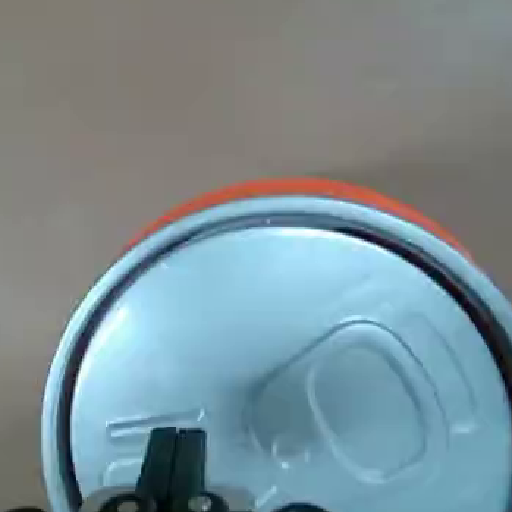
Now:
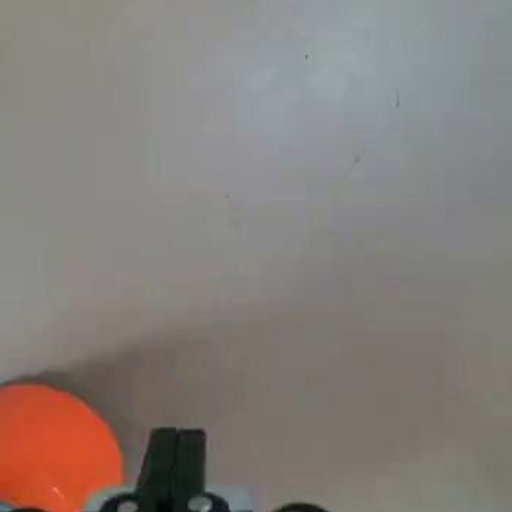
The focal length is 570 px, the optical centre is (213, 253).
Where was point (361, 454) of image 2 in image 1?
out of view
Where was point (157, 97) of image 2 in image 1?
out of view
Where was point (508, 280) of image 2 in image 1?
out of view
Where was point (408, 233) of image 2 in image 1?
out of view
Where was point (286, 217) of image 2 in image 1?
out of view
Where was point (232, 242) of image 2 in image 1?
out of view
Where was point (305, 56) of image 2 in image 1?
out of view
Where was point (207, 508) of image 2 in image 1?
on the gripper
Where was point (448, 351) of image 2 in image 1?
out of view
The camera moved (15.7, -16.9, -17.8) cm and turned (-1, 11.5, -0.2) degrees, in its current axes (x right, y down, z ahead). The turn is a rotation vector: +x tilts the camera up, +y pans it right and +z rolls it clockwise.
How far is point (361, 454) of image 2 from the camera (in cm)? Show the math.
In image 1: out of view, so can't triangulate
Estimated depth ≈ 57.5 cm
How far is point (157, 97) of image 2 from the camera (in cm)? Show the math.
In image 1: out of view, so can't triangulate
Estimated depth ≈ 53.3 cm
